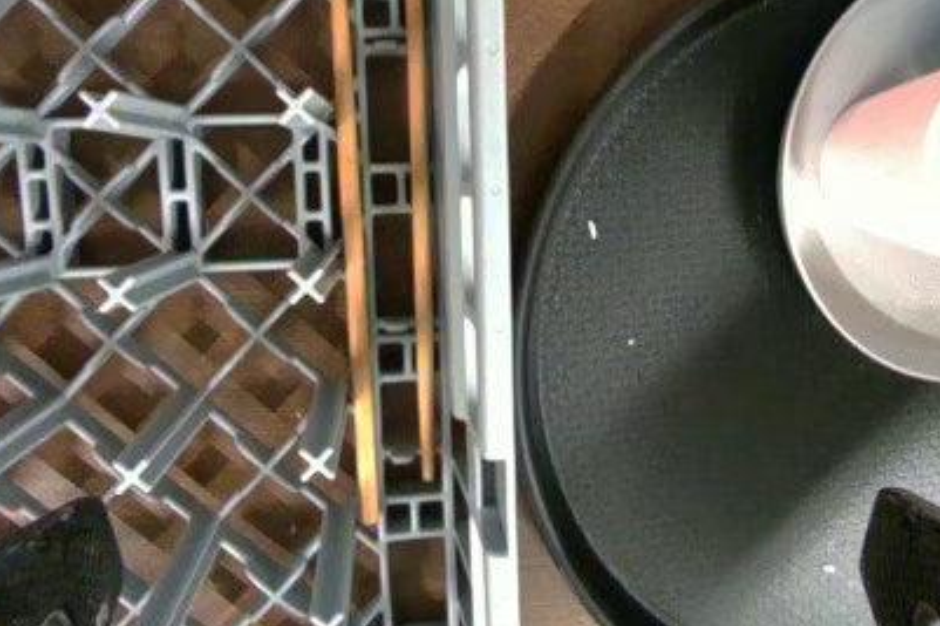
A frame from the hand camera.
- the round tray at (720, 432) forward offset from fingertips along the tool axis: 20.4 cm.
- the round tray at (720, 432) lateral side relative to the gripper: Right.
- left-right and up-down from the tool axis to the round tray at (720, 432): 10.1 cm right, then 14.6 cm down.
